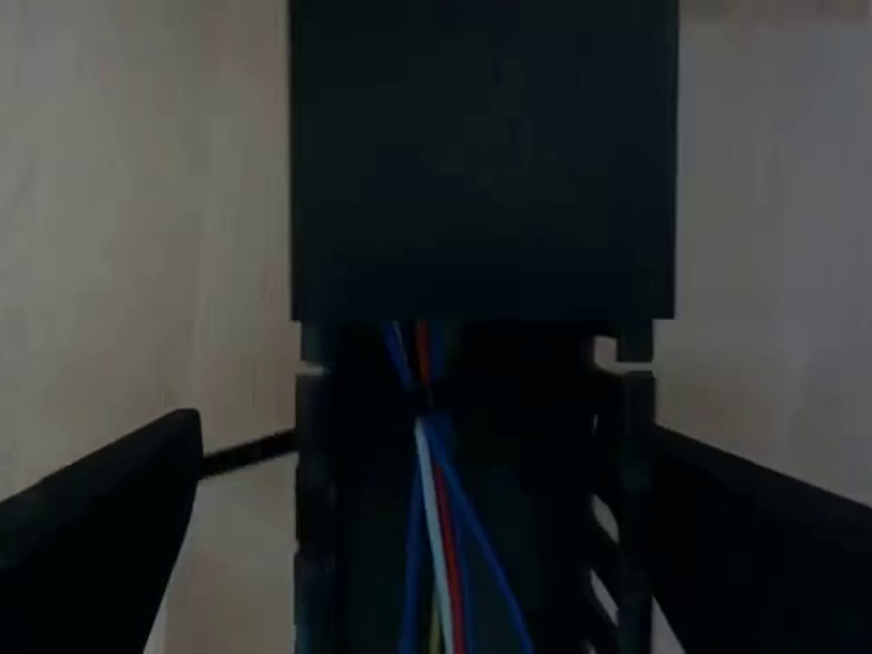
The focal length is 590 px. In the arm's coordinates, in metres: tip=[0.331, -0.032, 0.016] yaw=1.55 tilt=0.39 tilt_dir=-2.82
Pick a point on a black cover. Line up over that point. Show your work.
Black cover: pixel (484, 166)
Spot straight below the gripper: (405, 435)
Offset right in the image ~ 0.012 m
Offset up in the image ~ 0.039 m
Image right, in the arm's axes = (cos(yaw), sin(yaw)) = (cos(1.55), sin(1.55)) = (0.021, 1.000)
Image up, in the arm's axes = (-sin(yaw), cos(yaw)) = (-1.000, 0.021)
Move = offset right * image right + offset up * image up = 0.012 * (0.021, 1.000) + 0.039 * (-1.000, 0.021) = (-0.039, 0.013) m
Target = tip + move = (0.331, -0.032) + (-0.039, 0.013) = (0.292, -0.019) m
Length of the move = sqrt((-0.039)**2 + 0.013**2) = 0.041 m
Lined up before moving (within 0.02 m)? 0.041 >= 0.02, so no
